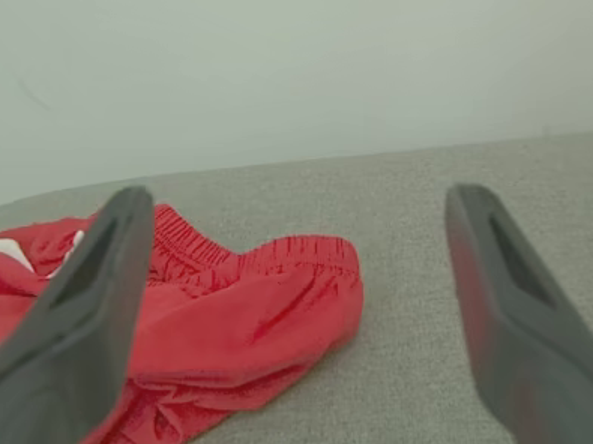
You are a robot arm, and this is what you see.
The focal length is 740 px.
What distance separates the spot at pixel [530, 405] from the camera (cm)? I'd estimate 8.2cm.
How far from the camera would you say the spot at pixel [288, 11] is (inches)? Depth: 24.7in.
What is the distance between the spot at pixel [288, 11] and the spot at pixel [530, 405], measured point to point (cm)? I'd say 58.4cm.
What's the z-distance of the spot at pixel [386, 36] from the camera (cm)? Around 63.5cm.
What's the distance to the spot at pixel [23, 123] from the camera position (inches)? Close to 27.0in.
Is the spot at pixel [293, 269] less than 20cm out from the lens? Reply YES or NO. NO
